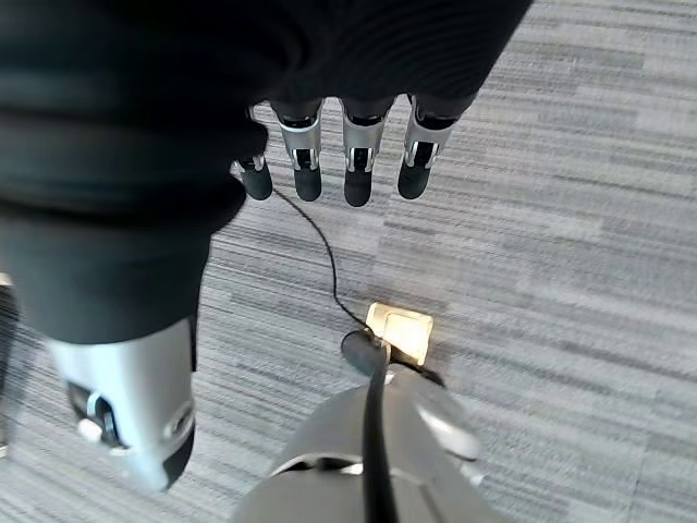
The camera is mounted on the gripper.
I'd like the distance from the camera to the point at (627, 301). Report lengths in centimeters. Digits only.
53.0
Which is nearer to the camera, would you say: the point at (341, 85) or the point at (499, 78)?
point at (341, 85)
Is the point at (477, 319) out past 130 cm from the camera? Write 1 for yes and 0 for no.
0
